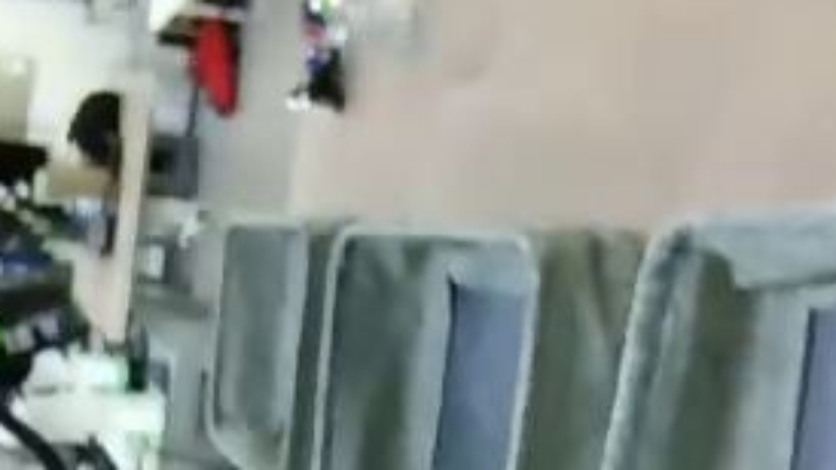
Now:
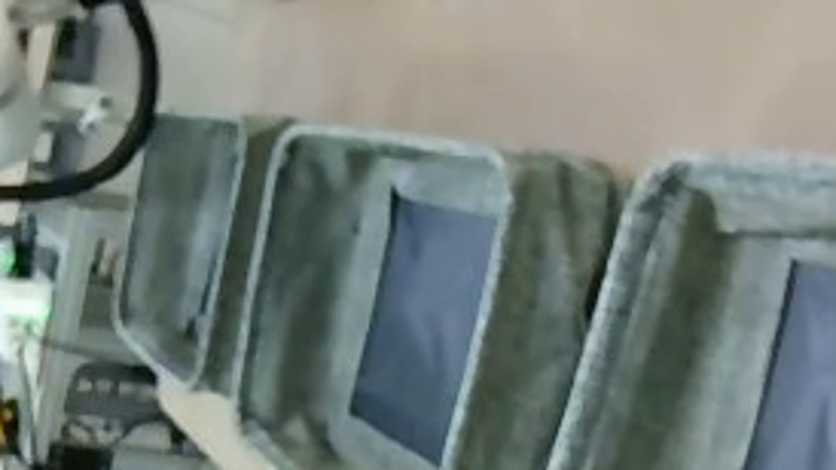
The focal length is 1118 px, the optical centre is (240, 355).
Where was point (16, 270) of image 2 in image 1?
[131, 385]
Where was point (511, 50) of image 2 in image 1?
[545, 130]
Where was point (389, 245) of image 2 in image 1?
[451, 333]
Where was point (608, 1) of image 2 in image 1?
[626, 71]
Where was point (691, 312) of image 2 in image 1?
[717, 371]
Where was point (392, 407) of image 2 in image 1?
out of view
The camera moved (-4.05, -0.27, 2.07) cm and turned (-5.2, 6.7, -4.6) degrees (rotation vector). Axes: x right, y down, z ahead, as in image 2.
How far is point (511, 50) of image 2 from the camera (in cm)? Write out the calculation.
Match in image 1: (545, 130)
Lens distortion: too large to triangulate
Depth ≈ 65.6 cm
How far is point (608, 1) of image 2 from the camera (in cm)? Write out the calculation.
Match in image 1: (626, 71)
Lens distortion: too large to triangulate
Depth ≈ 56.8 cm
